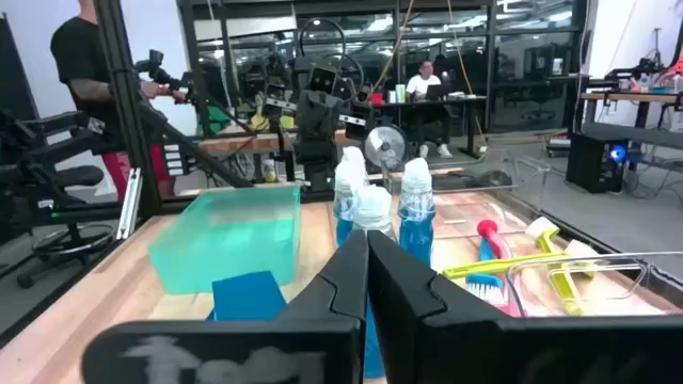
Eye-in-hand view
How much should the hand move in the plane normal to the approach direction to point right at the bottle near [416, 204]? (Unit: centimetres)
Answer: 6.6cm right, 8.0cm down.
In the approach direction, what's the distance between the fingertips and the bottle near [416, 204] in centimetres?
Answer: About 23.0cm.
